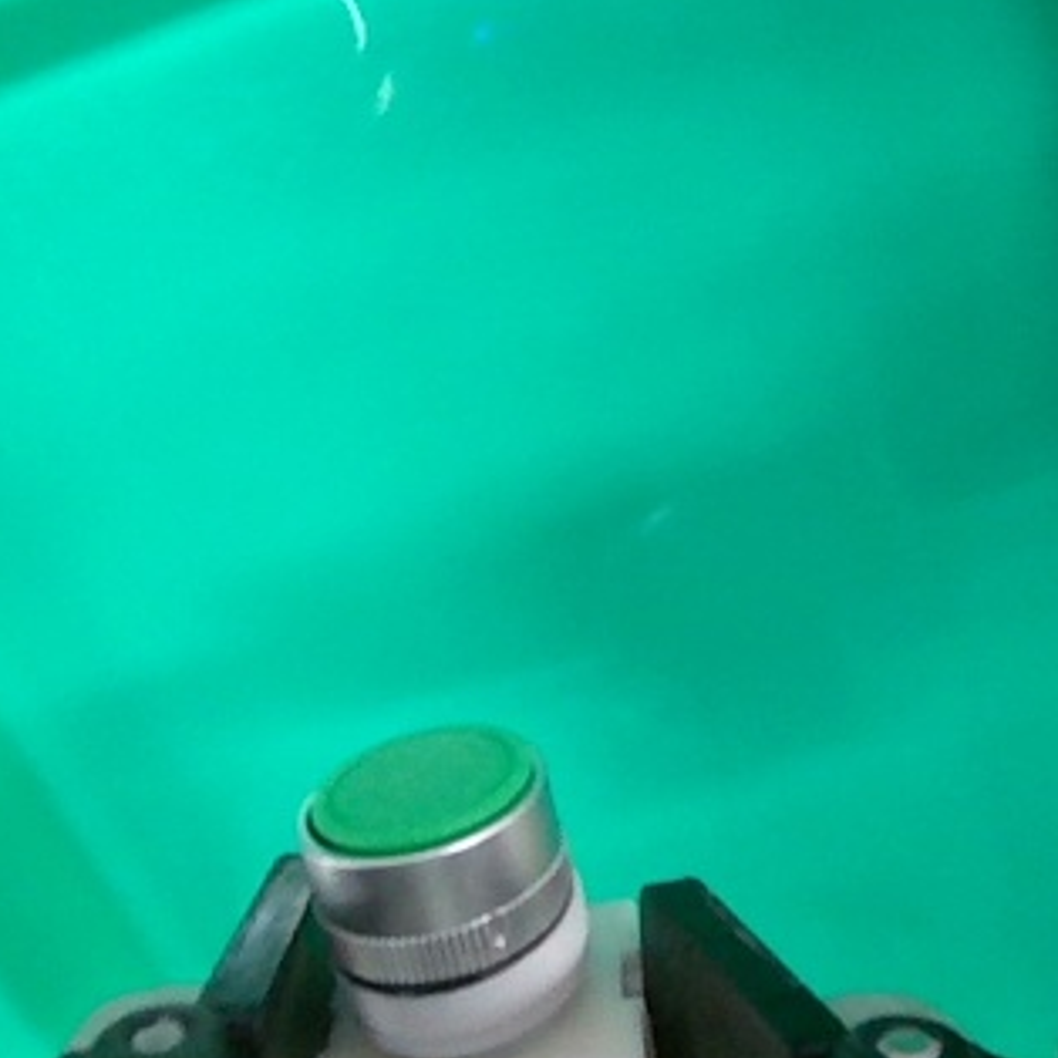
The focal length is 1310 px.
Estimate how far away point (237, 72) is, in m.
0.191
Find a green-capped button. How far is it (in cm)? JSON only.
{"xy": [422, 793], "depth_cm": 13.4}
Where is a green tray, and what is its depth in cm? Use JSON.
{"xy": [648, 220], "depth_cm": 20.4}
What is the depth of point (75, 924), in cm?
24.7
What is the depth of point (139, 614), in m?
0.228
